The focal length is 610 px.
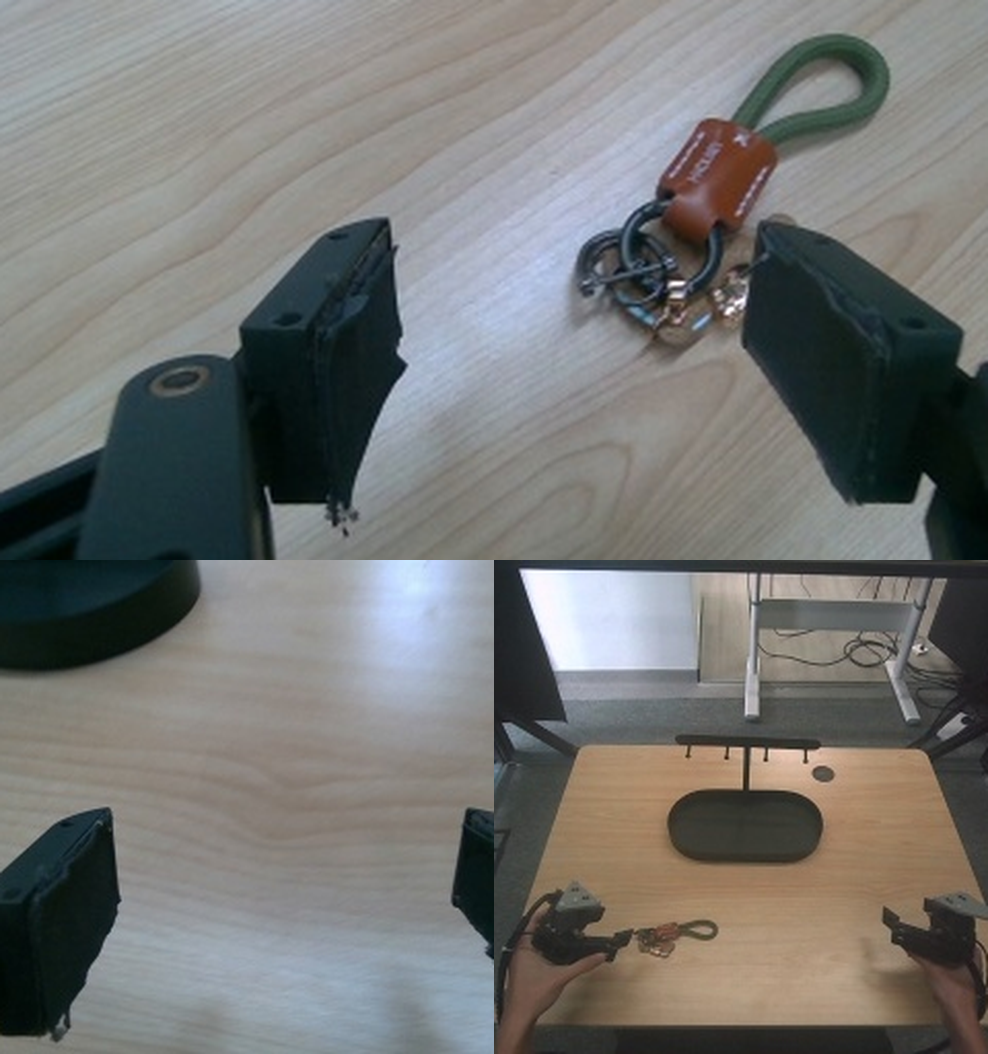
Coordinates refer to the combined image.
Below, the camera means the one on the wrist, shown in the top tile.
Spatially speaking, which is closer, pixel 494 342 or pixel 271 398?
pixel 271 398

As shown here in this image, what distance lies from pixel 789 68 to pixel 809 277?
12.8 centimetres

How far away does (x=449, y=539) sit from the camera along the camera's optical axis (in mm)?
148

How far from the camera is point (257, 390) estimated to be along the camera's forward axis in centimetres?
7.8

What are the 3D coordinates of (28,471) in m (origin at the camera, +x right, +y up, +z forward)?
(-0.112, -0.046, 0.155)

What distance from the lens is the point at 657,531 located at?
147 mm

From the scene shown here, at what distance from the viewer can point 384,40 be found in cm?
20.3

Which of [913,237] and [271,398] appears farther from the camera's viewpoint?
[913,237]

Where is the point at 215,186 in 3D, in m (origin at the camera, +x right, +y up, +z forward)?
(-0.081, 0.027, 0.183)

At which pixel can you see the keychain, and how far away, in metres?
(719, 203), 0.163 metres

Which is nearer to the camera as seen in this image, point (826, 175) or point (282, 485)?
point (282, 485)

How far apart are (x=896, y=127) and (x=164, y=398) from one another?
215 millimetres

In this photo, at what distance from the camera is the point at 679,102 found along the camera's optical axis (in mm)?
193

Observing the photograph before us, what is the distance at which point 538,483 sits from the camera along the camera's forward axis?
0.499 feet

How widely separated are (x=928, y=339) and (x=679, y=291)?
0.289 feet

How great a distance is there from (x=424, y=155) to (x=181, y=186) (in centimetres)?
7.1

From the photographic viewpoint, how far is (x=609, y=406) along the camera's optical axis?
0.520ft

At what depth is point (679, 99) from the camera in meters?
0.19
